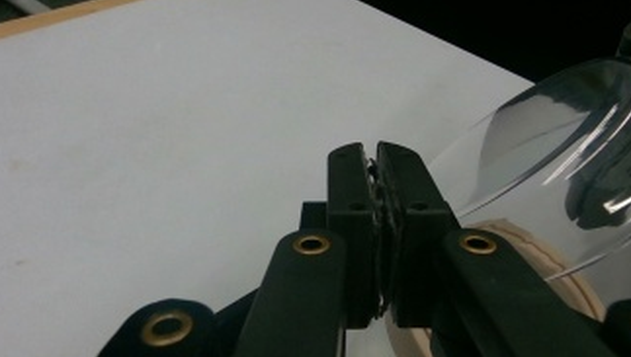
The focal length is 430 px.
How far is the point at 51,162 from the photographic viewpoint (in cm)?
26.2

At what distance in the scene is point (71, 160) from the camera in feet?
0.871

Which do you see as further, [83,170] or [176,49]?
[176,49]

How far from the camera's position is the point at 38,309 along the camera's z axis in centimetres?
20.0

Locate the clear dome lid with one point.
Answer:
[573, 180]

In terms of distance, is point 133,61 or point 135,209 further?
point 133,61

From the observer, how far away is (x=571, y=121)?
4.70 inches

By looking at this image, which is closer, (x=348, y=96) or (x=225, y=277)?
(x=225, y=277)

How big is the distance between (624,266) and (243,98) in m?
0.317

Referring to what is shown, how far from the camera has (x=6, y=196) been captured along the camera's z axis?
0.239m

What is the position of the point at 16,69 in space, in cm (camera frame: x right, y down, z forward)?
(-21.4, -7.9, 31.7)

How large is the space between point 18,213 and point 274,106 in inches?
7.35

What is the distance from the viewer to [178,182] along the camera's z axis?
27.1 cm

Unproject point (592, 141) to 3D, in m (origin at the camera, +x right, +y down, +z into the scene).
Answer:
(0.077, -0.010, 0.114)

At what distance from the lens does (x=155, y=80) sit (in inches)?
13.39

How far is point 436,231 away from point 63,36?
14.98 inches

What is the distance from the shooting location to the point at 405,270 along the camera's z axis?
0.085 meters

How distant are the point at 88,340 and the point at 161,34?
0.286 m
